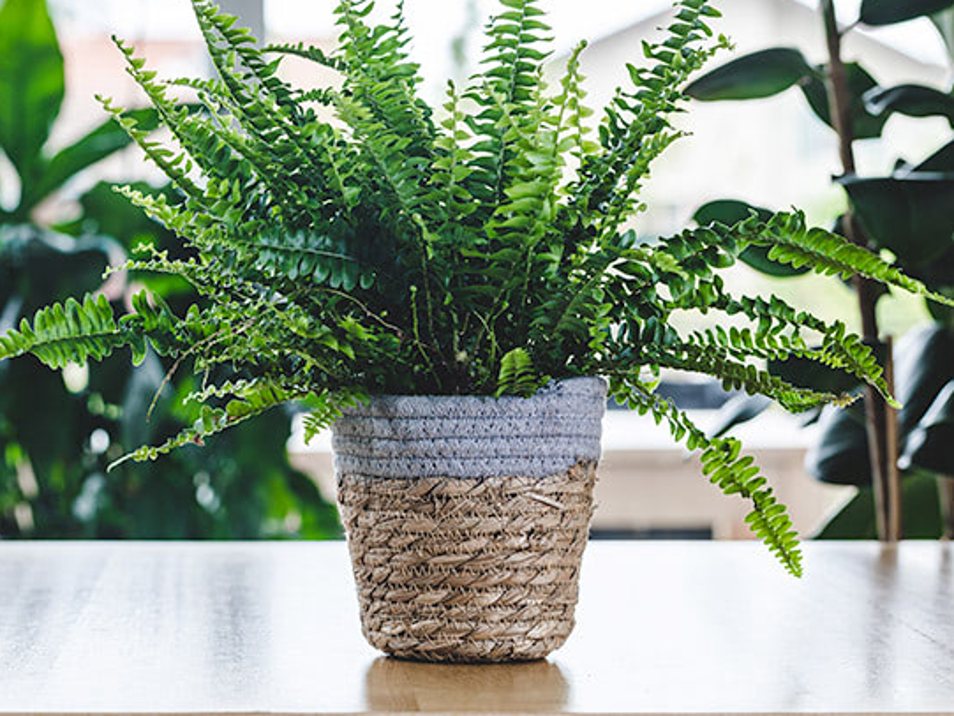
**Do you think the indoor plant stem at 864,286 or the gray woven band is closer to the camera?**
The gray woven band

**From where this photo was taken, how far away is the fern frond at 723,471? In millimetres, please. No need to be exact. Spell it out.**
One thousand one hundred eleven millimetres

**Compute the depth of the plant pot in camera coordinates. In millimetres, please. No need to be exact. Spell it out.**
One thousand one hundred twenty-two millimetres

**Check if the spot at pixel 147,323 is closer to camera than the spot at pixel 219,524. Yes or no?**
Yes

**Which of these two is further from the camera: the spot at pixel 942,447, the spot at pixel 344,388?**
The spot at pixel 942,447

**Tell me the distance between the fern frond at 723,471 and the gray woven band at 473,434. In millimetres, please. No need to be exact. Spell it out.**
One hundred forty millimetres

